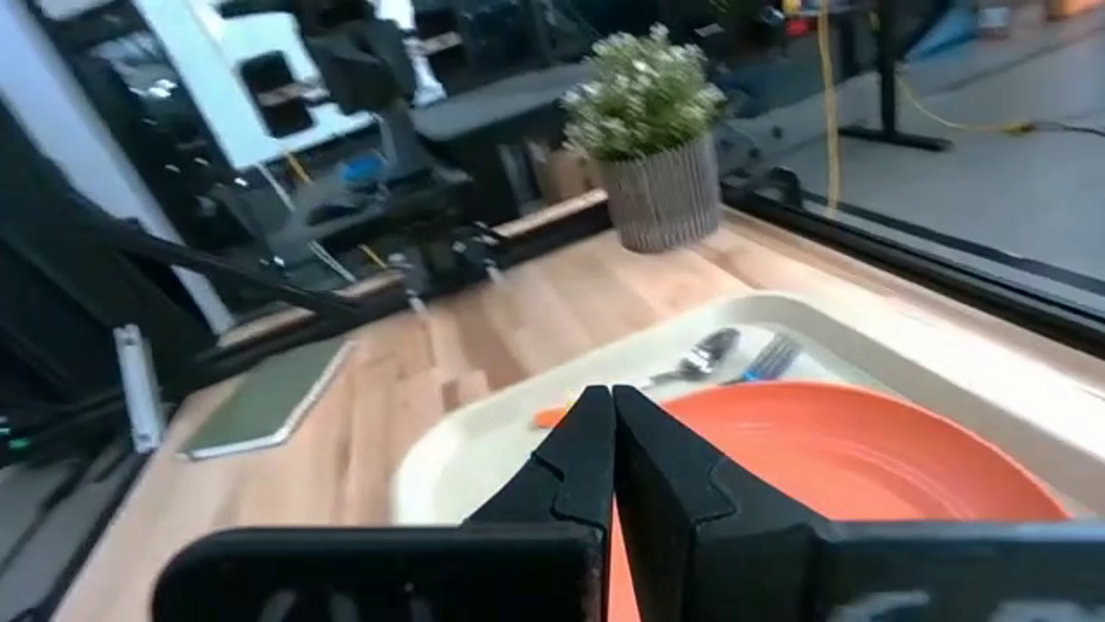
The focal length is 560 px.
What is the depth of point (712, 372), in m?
0.462
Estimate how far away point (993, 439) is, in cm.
32.1
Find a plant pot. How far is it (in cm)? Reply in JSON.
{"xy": [662, 184], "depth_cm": 64.9}
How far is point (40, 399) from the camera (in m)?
0.808
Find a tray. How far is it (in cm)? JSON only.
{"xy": [461, 460], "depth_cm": 45.5}
